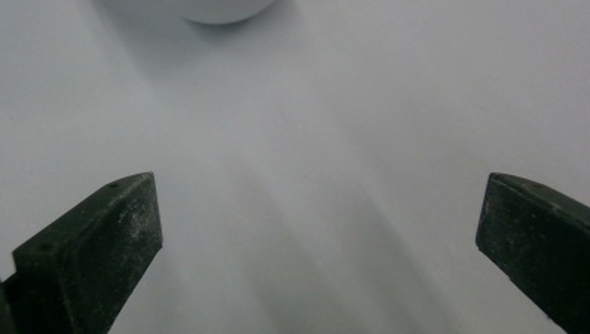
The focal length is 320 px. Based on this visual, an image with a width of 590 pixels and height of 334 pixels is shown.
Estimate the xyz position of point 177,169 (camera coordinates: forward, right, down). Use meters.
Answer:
(0.138, -0.050, 0.001)

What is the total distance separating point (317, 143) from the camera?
14.5 cm

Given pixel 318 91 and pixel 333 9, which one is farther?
pixel 333 9

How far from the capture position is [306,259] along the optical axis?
0.413 feet

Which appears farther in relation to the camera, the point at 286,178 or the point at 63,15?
the point at 63,15

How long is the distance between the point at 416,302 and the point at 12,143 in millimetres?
182

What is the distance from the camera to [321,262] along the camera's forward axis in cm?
12.6

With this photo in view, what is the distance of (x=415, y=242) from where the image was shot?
130 mm

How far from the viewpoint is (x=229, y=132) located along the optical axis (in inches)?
5.73

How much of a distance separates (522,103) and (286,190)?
0.402 feet

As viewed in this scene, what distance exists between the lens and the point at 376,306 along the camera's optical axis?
0.395ft

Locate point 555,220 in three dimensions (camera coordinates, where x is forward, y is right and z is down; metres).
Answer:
(0.069, 0.056, 0.011)

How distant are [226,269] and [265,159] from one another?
48 millimetres

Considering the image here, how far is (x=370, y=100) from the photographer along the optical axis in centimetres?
15.4

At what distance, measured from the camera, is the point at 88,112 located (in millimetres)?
147

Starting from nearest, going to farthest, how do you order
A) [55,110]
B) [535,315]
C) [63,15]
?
[535,315] < [55,110] < [63,15]

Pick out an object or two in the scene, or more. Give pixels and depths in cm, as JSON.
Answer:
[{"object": "white dish", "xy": [214, 3], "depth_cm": 13.3}]
